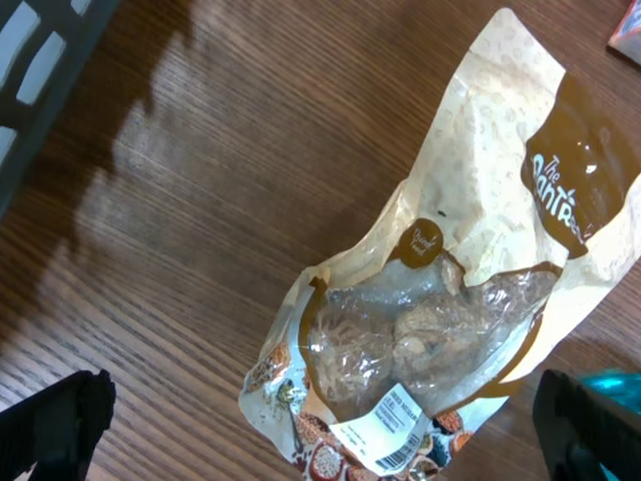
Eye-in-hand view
Of point (366,450) and point (51,461), which one is farther from the camera?

Point (366,450)

Depth estimate for point (91,147), please.

7.8 inches

Is it more than 20 inches from the camera to point (636,43)? Return a boolean.

False

From this vantage point, how far off is point (633,364)?

9.4 inches

Depth reading at point (138,269)?

8.0 inches

In this photo, does point (191,75) lie less than 4 inches from the point the shot was taken from? Return a boolean.

False

